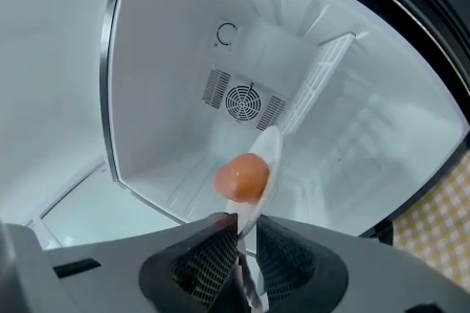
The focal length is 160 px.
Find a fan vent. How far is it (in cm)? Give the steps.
Position in the image: (242, 102)
Endpoints: (241, 85), (244, 120)
Size in the image = sqrt((244 - 241)^2 + (120 - 85)^2) = 35 px
True size ≈ 7.7 cm
Distance = focal length * true size / size in the image = 160 * 7.7 / 35 = 35.2 cm
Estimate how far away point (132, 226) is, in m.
1.072
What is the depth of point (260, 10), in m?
0.199
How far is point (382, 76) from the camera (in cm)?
18.6
